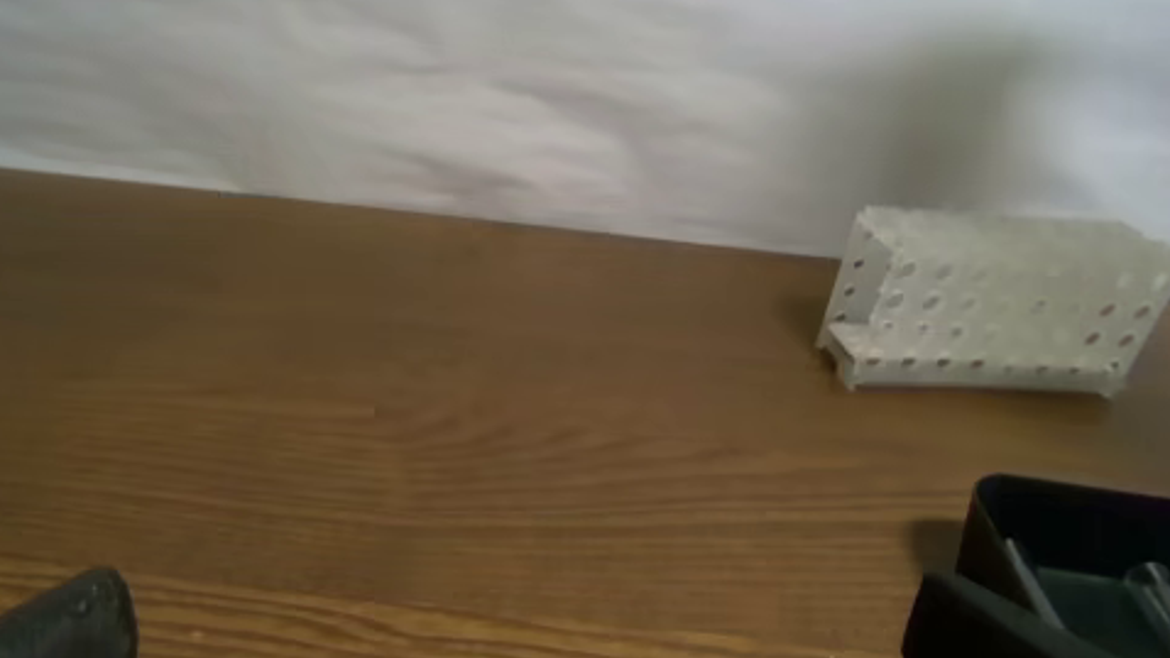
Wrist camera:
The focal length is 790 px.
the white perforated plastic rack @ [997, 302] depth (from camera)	44.1 centimetres
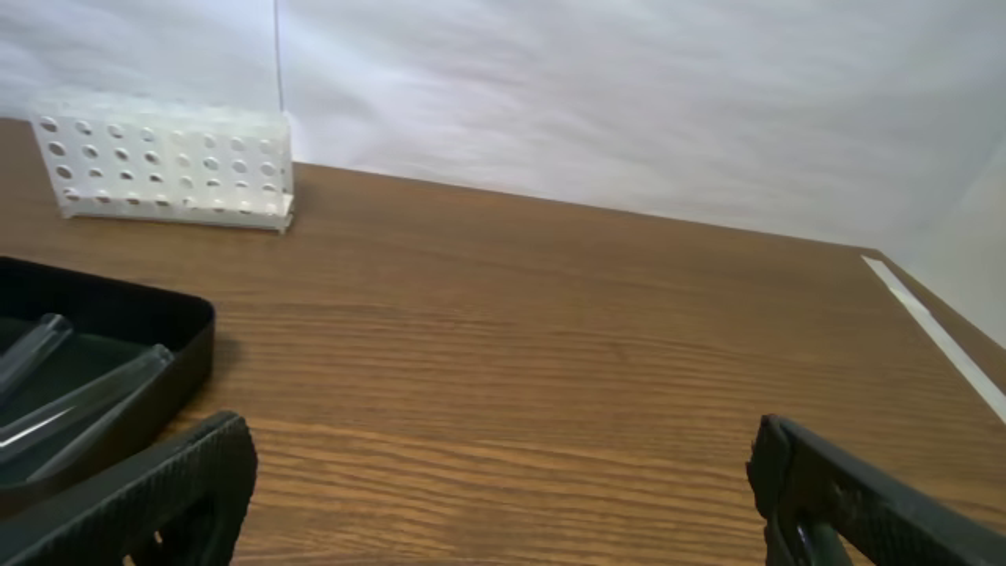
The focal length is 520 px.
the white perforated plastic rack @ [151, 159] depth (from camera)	40.9 centimetres
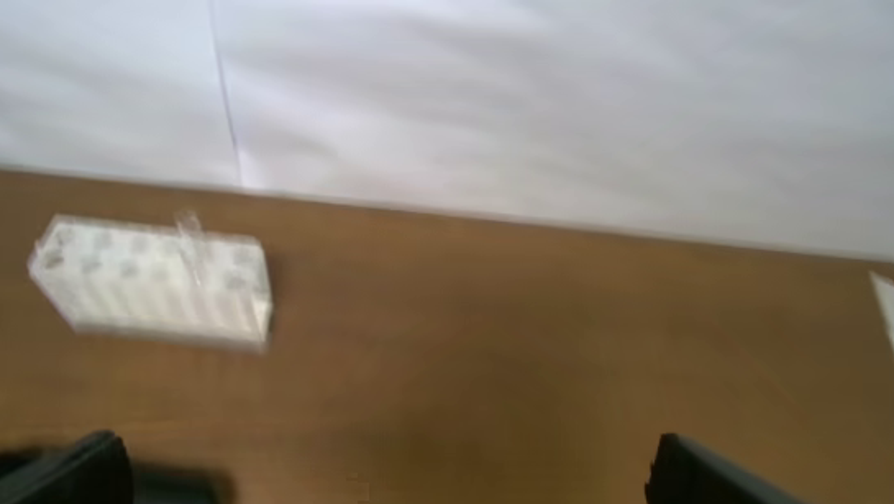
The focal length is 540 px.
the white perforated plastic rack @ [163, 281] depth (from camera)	44.8 centimetres
